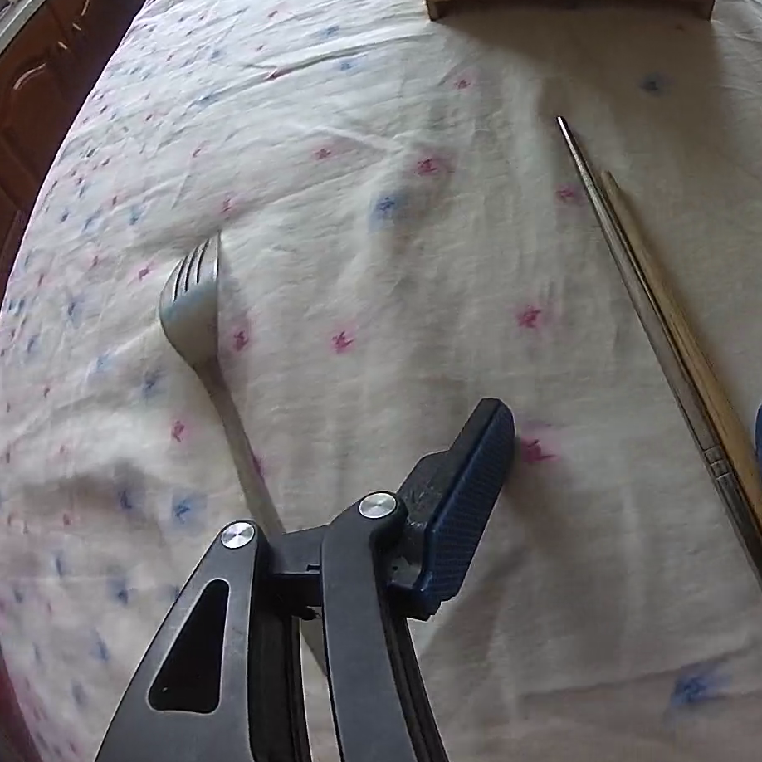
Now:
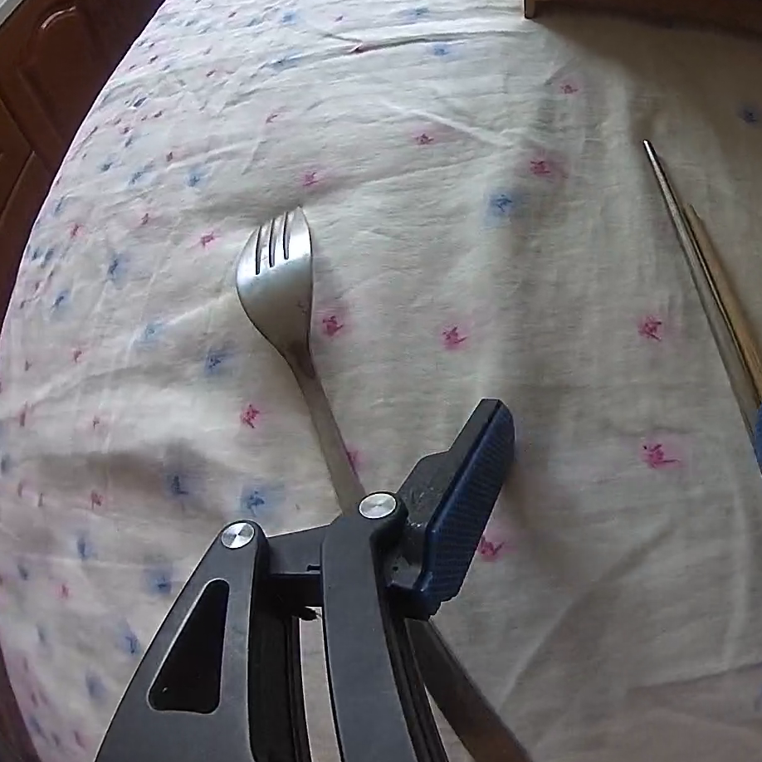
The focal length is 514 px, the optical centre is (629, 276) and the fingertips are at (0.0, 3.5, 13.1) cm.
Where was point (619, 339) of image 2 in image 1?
[498, 331]
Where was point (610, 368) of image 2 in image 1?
[487, 361]
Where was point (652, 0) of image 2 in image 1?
out of view
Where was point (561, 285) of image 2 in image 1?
[441, 280]
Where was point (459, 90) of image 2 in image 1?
[359, 101]
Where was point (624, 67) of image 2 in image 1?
[522, 55]
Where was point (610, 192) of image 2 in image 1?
[495, 182]
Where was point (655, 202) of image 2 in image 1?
[542, 186]
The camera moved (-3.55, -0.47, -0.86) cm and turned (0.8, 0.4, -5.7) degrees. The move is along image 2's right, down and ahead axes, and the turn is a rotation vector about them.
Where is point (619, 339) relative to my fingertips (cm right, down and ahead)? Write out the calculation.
In image 1: (498, 331)
Lens distortion: small
With the camera's turn undone = (498, 331) rotated by (-0.8, -0.4, 5.7) degrees = (489, 325)
Parallax in x = 489 - 619 = -130 px
Pixels from centre = 489 - 629 = -140 px
Depth = (focal length * move right - pixels from centre * move ahead) / parallax = (514 * (-3.55) - (-140) * (-0.86)) / (-130) = (-1824.7 - 120.4) / (-130) = -1945.1 / (-130) = 15.0 cm
Right of the camera = (x - centre x) * depth / focal length = (619 - 629) * 15.0 / 514 = -0.3 cm
Down from the camera = (y - centre y) * depth / focal length = (339 - 276) * 15.0 / 514 = 1.8 cm
From the fingertips = (right, down, depth) - fingertips = (-0.3, 1.8, 15.0) - (0.0, 3.5, 13.1) = (-0.3, -1.7, 1.9) cm
If I closed now, would that point be between the fingertips? no
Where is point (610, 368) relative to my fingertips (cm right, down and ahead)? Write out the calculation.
In image 1: (487, 361)
Lens distortion: small
With the camera's turn undone = (487, 361) rotated by (-0.8, -0.4, 5.7) degrees = (475, 354)
Parallax in x = 475 - 610 = -135 px
Pixels from centre = 475 - 629 = -154 px
Depth = (focal length * move right - pixels from centre * move ahead) / parallax = (514 * (-3.55) - (-154) * (-0.86)) / (-135) = (-1824.7 - 132.44) / (-135) = -1957.14 / (-135) = 14.5 cm
Right of the camera = (x - centre x) * depth / focal length = (610 - 629) * 14.5 / 514 = -0.5 cm
Down from the camera = (y - centre y) * depth / focal length = (368 - 276) * 14.5 / 514 = 2.6 cm
From the fingertips = (right, down, depth) - fingertips = (-0.5, 2.6, 14.5) - (0.0, 3.5, 13.1) = (-0.5, -0.9, 1.4) cm
If I closed now, would that point be between the fingertips? no
